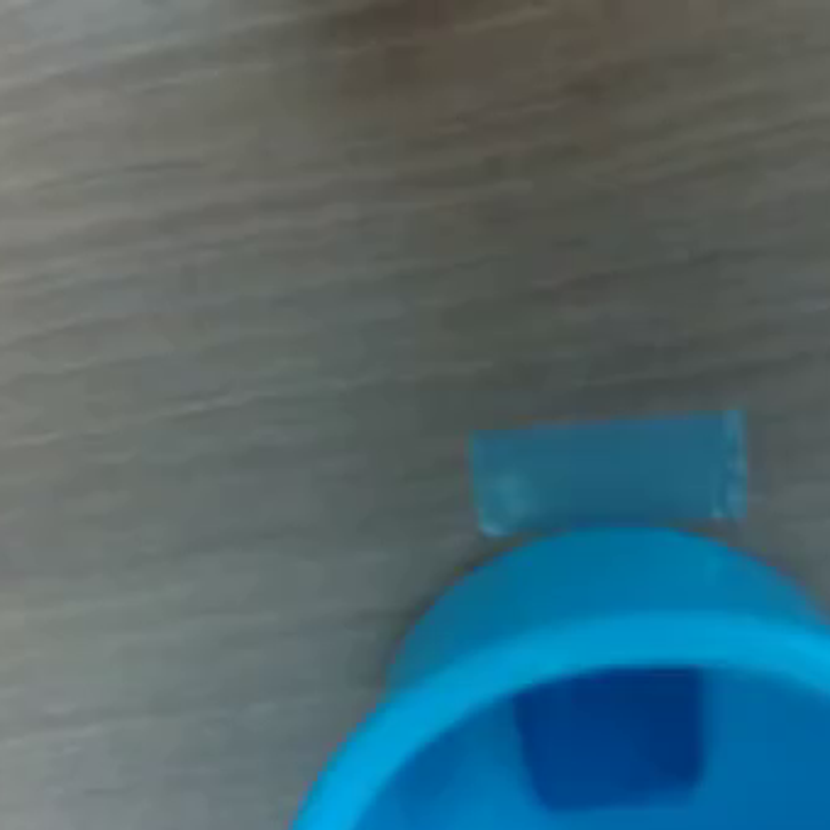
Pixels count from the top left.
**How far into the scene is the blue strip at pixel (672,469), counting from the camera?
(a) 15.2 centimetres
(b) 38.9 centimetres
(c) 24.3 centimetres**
c

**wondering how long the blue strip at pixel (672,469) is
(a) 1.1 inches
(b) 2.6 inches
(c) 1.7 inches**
c

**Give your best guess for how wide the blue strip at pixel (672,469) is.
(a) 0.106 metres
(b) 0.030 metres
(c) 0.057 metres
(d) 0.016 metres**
d

